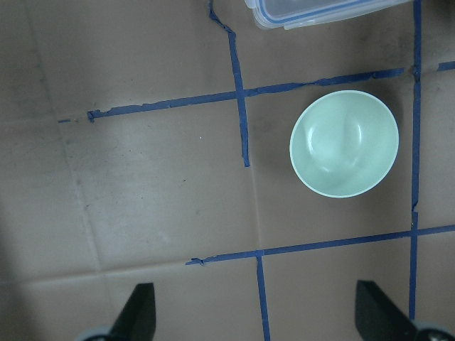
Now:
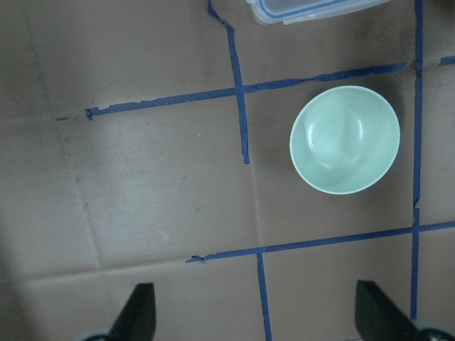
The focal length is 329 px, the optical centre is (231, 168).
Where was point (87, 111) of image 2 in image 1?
[88, 113]
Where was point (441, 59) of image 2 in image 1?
[440, 64]
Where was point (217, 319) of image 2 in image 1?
[217, 321]
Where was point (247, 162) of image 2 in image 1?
[247, 165]
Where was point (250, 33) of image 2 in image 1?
[251, 37]
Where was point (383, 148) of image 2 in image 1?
[382, 152]
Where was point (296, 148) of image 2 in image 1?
[296, 152]
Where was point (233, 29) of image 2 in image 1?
[234, 33]
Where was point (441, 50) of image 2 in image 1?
[440, 55]
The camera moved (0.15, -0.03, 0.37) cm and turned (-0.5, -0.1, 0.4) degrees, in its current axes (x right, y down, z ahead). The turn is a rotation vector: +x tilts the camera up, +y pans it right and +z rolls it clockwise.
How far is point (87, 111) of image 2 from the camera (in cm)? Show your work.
Same point in image 1: (88, 113)
Lens distortion: small
Without the rotation = (88, 113) rotated by (0.5, 0.1, -0.4) degrees = (88, 111)
Parallax in x = 88 - 87 = 1 px, too small to triangulate
Estimated depth ≈ 43.6 cm
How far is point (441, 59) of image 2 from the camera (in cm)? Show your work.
Same point in image 1: (440, 64)
Lens distortion: small
Without the rotation = (440, 64) rotated by (0.5, 0.1, -0.4) degrees = (441, 59)
Parallax in x = 441 - 441 = 0 px, too small to triangulate
Estimated depth ≈ 42.8 cm
